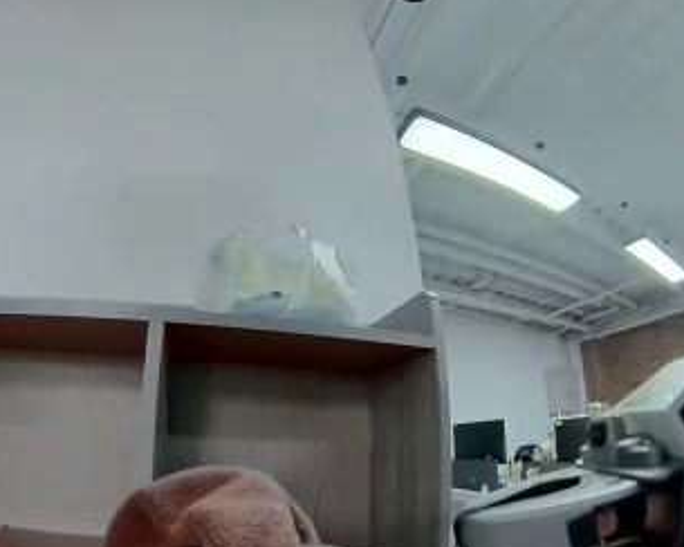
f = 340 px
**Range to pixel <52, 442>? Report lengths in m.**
~0.238 metres.

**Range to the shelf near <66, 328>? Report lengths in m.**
~0.220 metres.

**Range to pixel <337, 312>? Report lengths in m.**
~0.292 metres.

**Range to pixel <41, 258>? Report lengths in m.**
~0.326 metres.

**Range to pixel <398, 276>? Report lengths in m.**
~0.531 metres.

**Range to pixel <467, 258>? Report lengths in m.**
~3.337 metres.

